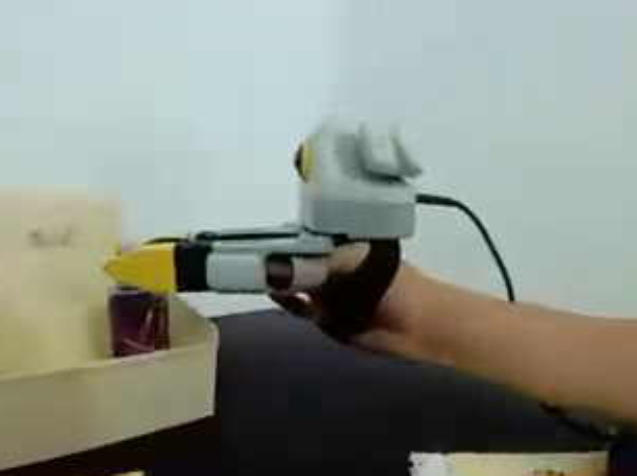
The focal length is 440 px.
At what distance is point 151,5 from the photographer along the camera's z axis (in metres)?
0.435

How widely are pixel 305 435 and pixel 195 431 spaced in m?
0.072

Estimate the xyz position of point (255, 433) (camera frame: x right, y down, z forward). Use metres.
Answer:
(-0.041, 0.123, 0.259)

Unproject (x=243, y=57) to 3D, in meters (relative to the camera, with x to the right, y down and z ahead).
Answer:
(-0.102, -0.247, 0.562)

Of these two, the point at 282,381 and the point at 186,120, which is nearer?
the point at 282,381

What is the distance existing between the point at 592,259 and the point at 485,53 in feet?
1.034

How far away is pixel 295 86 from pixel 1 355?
0.549 m

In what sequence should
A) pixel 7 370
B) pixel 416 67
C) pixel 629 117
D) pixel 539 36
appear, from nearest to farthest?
pixel 7 370
pixel 629 117
pixel 539 36
pixel 416 67

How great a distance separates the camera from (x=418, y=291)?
10.34 inches

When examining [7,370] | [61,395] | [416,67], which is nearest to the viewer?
[61,395]

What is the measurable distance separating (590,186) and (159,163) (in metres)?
0.518

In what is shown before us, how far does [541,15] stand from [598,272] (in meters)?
0.356

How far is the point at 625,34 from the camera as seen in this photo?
43.3 centimetres

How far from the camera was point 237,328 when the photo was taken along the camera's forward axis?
0.520 m

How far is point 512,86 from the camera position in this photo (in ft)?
1.748

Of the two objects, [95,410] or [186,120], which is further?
[186,120]

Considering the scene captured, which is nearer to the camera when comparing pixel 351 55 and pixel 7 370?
pixel 7 370

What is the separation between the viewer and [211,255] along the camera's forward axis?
23.3cm

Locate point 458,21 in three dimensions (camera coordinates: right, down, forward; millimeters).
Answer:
(201, -324, 575)

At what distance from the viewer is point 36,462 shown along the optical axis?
7.03 inches

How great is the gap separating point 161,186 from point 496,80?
0.453 metres

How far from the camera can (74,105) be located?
386mm

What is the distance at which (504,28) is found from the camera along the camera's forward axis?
0.536 metres
